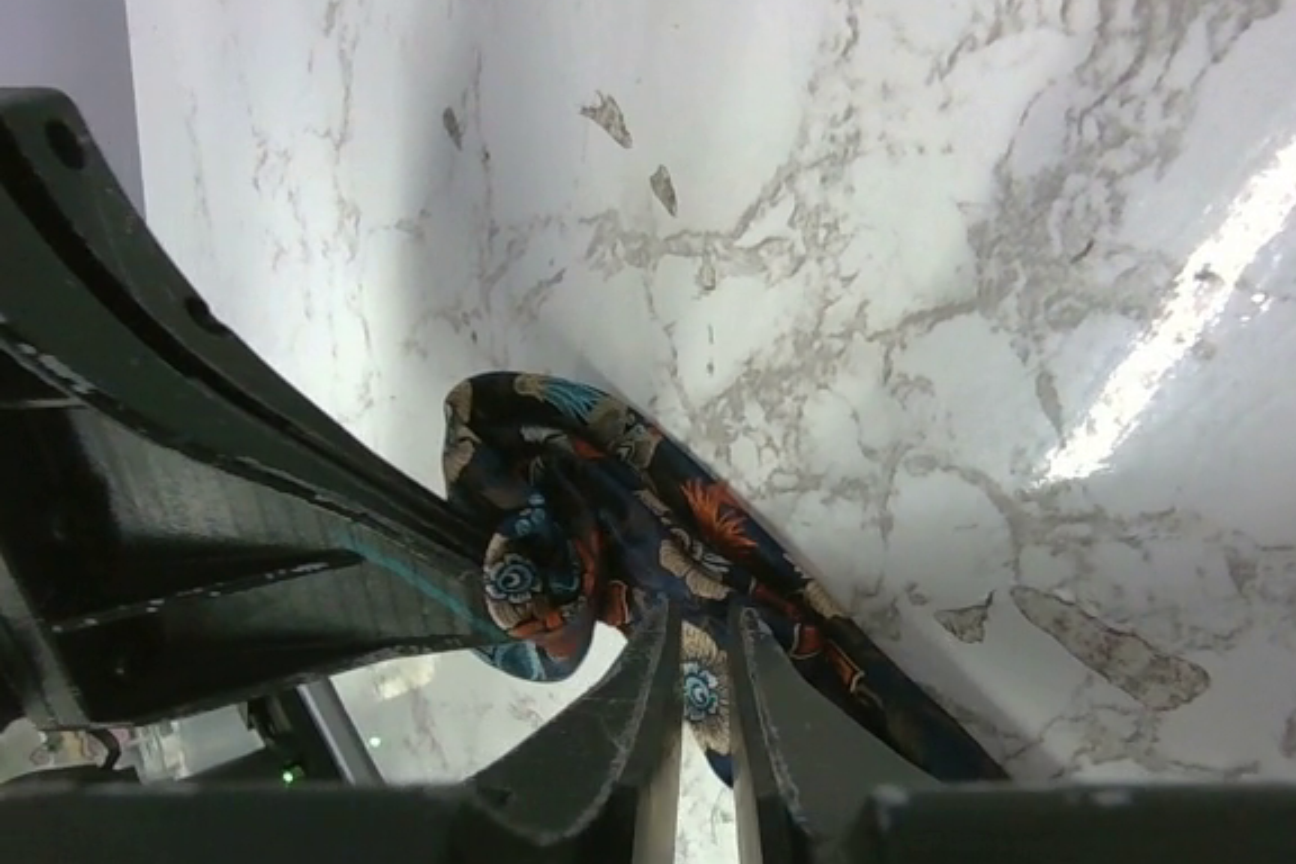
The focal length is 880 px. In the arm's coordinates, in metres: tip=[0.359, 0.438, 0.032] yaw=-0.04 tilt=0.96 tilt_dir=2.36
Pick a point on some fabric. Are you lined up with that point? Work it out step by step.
Fabric: at (613, 520)
Going straight down, the gripper lands at: (725, 620)
Offset right in the picture ≈ -0.032 m
Offset up in the picture ≈ 0.011 m
Picture right, in the arm's axes = (cos(yaw), sin(yaw)) = (cos(-0.04), sin(-0.04)) = (0.999, -0.040)
Picture up, in the arm's axes = (-sin(yaw), cos(yaw)) = (0.040, 0.999)
Move = offset right · picture right + offset up · picture up = -0.032 · (0.999, -0.040) + 0.011 · (0.040, 0.999) = (-0.032, 0.012) m
Goal = tip + move = (0.359, 0.438) + (-0.032, 0.012) = (0.327, 0.450) m
Length of the move = √((-0.032)² + 0.012²) = 0.034 m
Lined up (within 0.02 m)? 0.034 ≥ 0.02, so no
